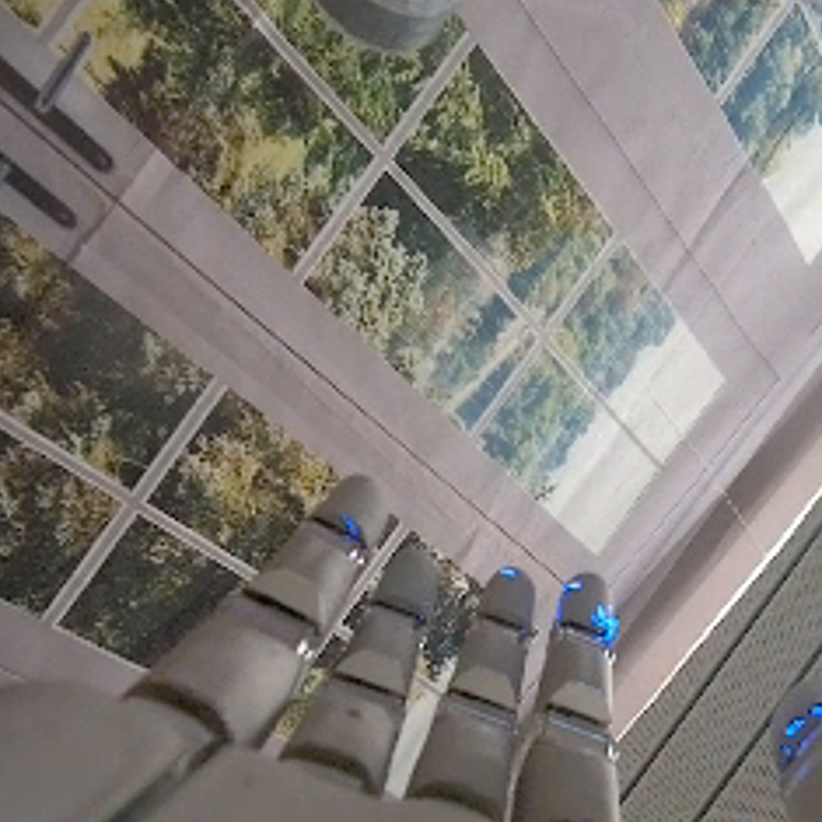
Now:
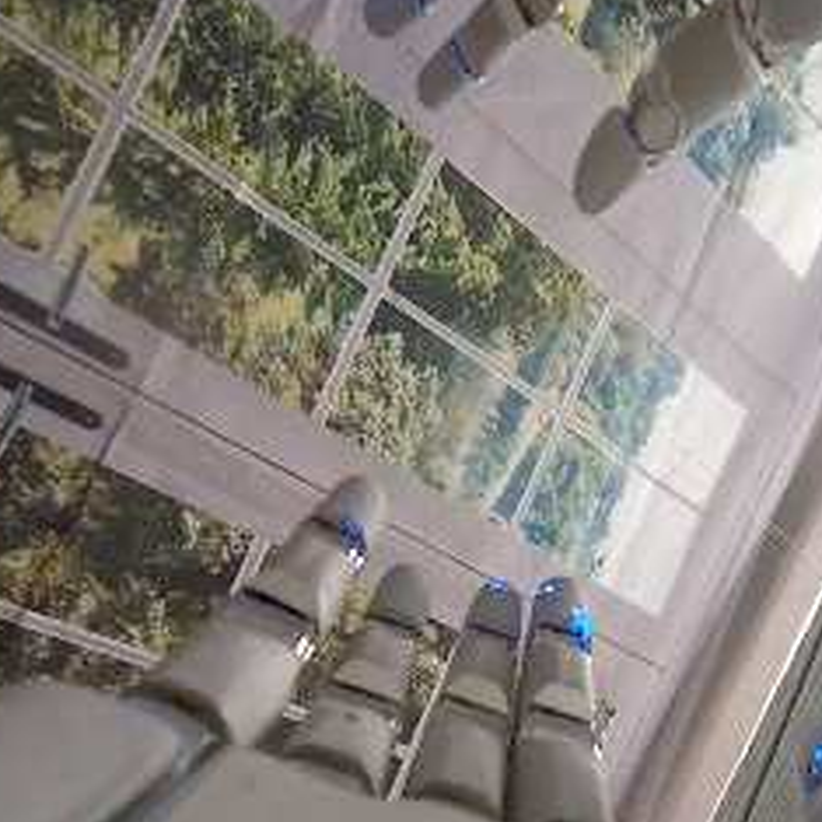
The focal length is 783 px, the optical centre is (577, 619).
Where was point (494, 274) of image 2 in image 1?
[504, 177]
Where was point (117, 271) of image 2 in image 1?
[116, 70]
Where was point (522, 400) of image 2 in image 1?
[507, 312]
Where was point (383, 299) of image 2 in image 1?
[386, 172]
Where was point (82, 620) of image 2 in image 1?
[24, 416]
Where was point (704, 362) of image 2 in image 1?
[694, 321]
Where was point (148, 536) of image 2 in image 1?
[105, 350]
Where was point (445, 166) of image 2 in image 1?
[476, 52]
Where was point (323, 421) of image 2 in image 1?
[302, 280]
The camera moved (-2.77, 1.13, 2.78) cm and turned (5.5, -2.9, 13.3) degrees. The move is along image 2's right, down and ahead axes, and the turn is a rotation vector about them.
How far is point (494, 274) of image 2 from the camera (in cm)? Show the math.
Match in image 1: (504, 177)
Lens distortion: small, but non-square pixels can throw off triangulation
Estimated depth ≈ 68.8 cm
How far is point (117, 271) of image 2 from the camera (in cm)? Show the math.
Match in image 1: (116, 70)
Lens distortion: small, but non-square pixels can throw off triangulation
Estimated depth ≈ 55.3 cm
